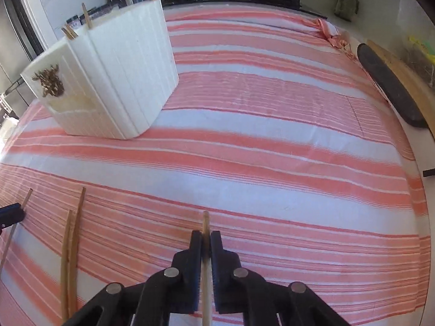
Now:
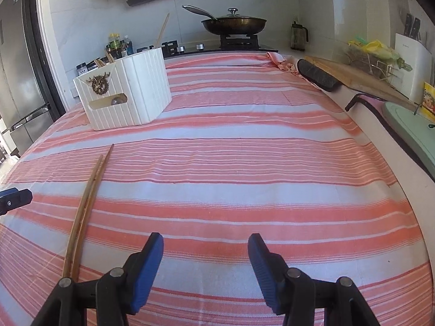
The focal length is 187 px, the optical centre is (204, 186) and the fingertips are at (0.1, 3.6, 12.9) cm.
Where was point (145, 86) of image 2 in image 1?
[123, 81]
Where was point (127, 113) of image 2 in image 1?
[100, 122]
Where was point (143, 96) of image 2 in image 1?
[120, 98]
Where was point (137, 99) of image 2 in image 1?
[110, 105]
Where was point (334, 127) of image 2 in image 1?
[410, 208]
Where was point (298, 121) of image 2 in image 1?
[373, 184]
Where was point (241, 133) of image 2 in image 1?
[292, 209]
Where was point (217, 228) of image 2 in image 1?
out of view
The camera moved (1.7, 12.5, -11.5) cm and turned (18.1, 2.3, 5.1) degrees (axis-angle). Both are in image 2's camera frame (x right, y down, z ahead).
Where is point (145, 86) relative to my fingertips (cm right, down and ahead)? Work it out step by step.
Match in image 1: (123, 81)
Lens distortion: too large to triangulate
Depth ≈ 26.4 cm
Right of the camera ≈ -9.8 cm
Down from the camera ≈ -16.5 cm
Offset = (right, down, depth) − fingertips = (-9.8, -16.5, 26.4) − (0.1, 3.6, 12.9) = (-9.9, -20.1, 13.5) cm
Is that point where the fingertips would close? no
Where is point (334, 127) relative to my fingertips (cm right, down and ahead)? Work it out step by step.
Match in image 1: (410, 208)
Lens distortion: too large to triangulate
Depth ≈ 22.1 cm
Right of the camera ≈ 19.5 cm
Down from the camera ≈ -8.9 cm
Offset = (right, down, depth) − fingertips = (19.5, -8.9, 22.1) − (0.1, 3.6, 12.9) = (19.4, -12.5, 9.2) cm
Is that point where the fingertips would close? no
